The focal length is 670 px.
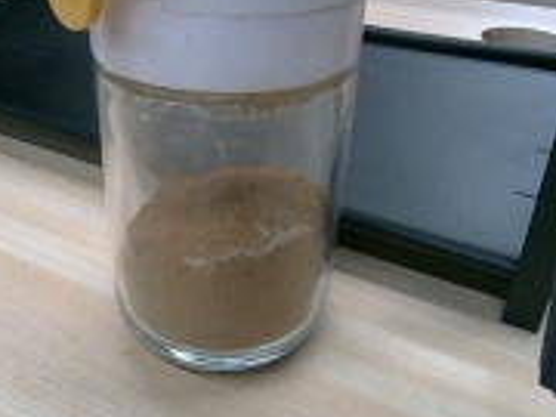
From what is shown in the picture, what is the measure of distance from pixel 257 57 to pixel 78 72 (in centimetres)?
21.0

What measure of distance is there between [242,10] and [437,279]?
0.403 feet

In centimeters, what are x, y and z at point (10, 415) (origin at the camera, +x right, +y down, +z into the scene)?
(-6.8, 5.3, 16.5)

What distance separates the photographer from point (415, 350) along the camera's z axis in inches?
7.55

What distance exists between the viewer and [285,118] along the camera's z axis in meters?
0.14

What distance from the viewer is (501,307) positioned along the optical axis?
0.21 metres

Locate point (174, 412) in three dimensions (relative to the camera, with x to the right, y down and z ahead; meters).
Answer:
(-0.027, 0.052, 0.169)

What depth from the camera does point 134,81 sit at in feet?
0.46

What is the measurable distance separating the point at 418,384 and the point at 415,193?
8.0 cm

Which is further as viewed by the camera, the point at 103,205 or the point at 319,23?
the point at 103,205

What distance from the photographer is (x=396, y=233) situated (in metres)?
0.21

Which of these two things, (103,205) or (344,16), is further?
(103,205)

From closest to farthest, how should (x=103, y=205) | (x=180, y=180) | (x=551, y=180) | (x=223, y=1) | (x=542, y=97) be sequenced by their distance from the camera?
(x=223, y=1) < (x=180, y=180) < (x=551, y=180) < (x=103, y=205) < (x=542, y=97)

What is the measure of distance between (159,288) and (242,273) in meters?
0.02

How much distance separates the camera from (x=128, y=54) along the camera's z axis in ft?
0.45

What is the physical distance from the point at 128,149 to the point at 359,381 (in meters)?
0.09

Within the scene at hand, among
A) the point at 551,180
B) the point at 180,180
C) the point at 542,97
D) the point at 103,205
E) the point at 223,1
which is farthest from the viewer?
the point at 542,97

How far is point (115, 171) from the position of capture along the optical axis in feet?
0.52

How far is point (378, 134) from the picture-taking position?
0.916 feet

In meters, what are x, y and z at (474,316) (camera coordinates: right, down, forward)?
(0.057, 0.032, 0.205)

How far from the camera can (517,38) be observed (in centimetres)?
41.0

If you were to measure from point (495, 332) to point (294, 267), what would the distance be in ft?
0.23

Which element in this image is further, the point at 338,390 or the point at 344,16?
the point at 338,390
